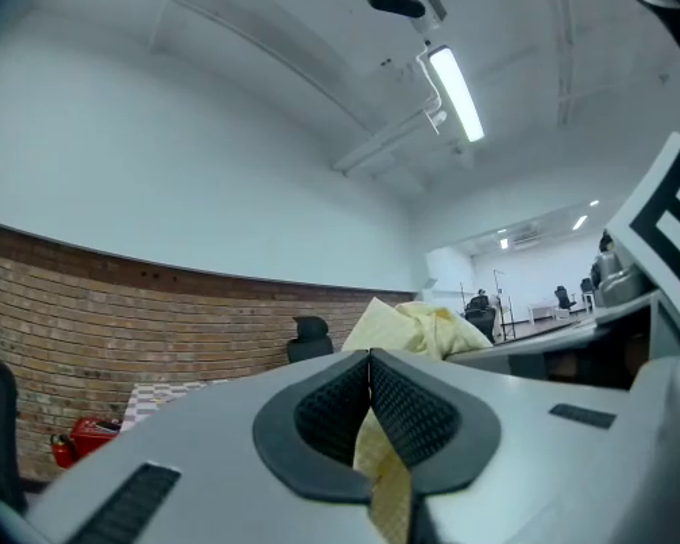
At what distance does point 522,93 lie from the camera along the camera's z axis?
121.3 centimetres

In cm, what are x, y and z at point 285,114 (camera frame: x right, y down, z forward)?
(-56.6, -149.0, 163.0)

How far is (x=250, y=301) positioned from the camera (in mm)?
1359

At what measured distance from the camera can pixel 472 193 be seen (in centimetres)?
243.2

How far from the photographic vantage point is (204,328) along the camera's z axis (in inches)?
44.15

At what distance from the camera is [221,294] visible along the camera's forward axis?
4.052 feet

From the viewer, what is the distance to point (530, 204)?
187.3 centimetres

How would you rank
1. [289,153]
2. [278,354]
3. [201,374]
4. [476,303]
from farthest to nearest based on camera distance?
[476,303] → [289,153] → [278,354] → [201,374]

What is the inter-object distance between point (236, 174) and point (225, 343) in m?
1.107

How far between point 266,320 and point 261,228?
0.635 m

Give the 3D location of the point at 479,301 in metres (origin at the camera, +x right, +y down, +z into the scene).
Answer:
(1.838, 0.426, 2.328)

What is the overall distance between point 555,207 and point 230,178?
3459mm

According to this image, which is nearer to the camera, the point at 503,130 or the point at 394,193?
the point at 503,130

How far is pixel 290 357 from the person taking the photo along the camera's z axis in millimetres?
1099

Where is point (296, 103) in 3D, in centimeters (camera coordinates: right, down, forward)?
(-45.0, -153.1, 152.9)

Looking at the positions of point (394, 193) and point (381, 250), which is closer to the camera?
point (381, 250)

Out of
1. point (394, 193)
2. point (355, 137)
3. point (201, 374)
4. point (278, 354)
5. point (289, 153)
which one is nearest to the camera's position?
point (201, 374)

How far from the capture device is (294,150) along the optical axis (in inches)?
66.08

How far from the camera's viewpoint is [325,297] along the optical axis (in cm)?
182.2

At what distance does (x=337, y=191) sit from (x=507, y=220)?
7.372ft

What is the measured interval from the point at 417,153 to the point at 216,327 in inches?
103.61

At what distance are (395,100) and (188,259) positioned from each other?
2.179 metres
